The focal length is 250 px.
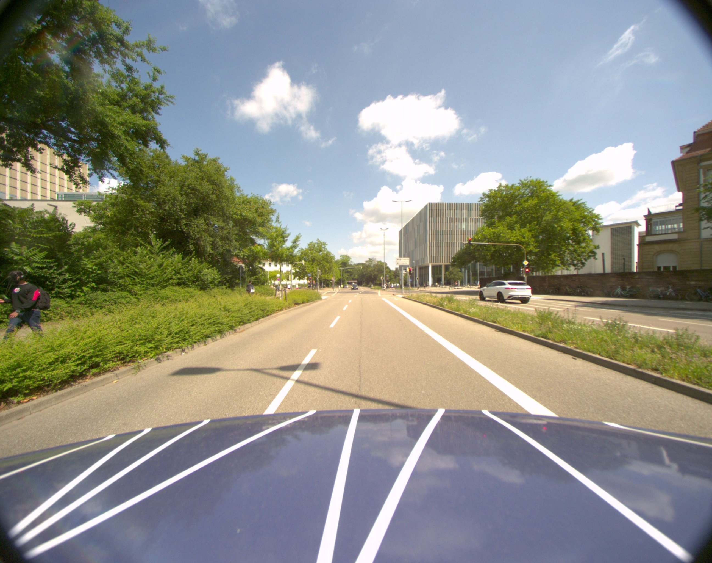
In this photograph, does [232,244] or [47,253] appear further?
[232,244]

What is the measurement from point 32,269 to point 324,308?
1222 cm

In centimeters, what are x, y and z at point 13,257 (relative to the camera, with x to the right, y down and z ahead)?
(-1001, -79, 728)

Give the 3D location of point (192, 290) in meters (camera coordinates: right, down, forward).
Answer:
(-10.58, 0.40, 16.06)

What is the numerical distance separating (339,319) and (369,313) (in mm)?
2104

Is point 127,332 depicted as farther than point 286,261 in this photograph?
No

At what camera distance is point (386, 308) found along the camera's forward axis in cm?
1528

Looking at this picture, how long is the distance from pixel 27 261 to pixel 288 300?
10834 mm

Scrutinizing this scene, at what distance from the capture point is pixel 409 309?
14352 millimetres

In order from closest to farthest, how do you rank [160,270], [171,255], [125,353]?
[125,353] < [160,270] < [171,255]

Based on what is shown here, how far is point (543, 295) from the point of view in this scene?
27913 mm

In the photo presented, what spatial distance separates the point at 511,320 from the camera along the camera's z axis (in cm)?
869

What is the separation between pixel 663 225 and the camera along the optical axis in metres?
32.7

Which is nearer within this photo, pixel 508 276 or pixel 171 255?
pixel 171 255

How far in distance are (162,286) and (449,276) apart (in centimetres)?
6349

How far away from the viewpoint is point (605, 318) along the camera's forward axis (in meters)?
11.2

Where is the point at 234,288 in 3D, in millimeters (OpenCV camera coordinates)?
(-11047, 363, 22473)

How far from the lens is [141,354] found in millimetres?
5032

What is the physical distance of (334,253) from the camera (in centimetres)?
6151

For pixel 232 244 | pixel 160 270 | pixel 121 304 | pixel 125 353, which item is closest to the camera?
pixel 125 353

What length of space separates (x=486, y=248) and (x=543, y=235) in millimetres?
12463

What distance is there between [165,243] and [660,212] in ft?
184

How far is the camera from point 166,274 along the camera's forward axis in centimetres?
1554
